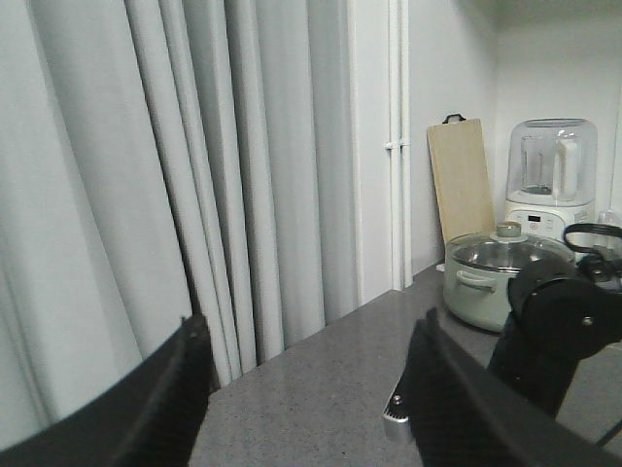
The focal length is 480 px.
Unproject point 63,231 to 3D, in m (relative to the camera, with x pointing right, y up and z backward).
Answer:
(-0.297, -0.020, -0.579)

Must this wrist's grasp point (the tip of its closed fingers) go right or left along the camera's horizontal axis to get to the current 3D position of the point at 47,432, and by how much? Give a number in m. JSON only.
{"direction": "left", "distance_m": 0.035}

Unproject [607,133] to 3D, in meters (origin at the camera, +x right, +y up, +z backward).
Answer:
(0.794, 0.215, -1.296)

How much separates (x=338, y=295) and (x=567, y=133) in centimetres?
71.2

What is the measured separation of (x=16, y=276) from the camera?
0.57 meters

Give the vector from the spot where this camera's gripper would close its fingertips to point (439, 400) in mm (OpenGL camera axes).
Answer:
(25, -2, 25)

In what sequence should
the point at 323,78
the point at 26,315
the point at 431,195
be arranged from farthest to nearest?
1. the point at 431,195
2. the point at 323,78
3. the point at 26,315

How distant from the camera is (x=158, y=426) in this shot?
7.5 cm

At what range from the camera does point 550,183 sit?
1.27m

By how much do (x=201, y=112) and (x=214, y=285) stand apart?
279mm

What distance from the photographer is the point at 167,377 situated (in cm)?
8.3

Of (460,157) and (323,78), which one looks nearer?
(323,78)

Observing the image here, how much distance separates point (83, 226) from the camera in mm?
589

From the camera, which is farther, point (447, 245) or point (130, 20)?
point (447, 245)

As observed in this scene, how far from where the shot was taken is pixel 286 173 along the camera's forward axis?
88.4 cm

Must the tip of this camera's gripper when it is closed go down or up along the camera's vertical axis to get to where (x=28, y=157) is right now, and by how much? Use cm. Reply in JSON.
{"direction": "up", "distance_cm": 9.8}

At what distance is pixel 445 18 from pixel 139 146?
0.88 meters

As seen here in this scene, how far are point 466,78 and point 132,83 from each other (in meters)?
0.98

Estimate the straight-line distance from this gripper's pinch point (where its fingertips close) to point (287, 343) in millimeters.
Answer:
870

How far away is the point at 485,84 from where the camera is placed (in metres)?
1.42

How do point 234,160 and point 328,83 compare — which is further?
point 328,83

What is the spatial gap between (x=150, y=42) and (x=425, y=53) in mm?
720

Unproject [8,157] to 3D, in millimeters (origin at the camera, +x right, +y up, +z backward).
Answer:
(-338, 64, -539)

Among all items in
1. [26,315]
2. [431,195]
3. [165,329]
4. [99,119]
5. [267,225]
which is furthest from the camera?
[431,195]

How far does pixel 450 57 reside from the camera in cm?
124.9

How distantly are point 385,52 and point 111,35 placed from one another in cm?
60.4

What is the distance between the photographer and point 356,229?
41.22 inches
